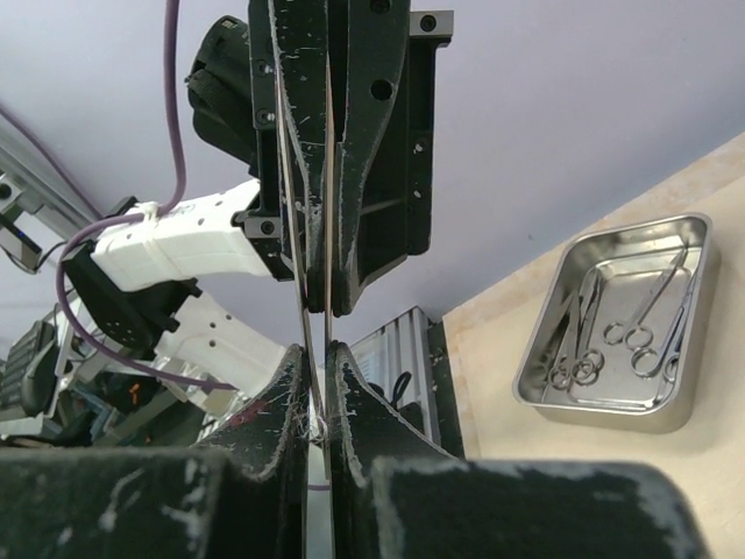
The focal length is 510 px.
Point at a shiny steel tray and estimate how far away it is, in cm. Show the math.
Pixel: (624, 401)
Edge pixels: (545, 301), (704, 332)
Size in the image = √((704 - 545)² + (332 - 301)²) = 162 px
Physical size ≈ 16.2 cm
Depth = focal length · physical size / size in the image = 510 · 16.2 / 162 = 51.0 cm
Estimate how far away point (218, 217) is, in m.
0.365
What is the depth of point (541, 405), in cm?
51.7
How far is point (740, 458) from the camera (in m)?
0.381
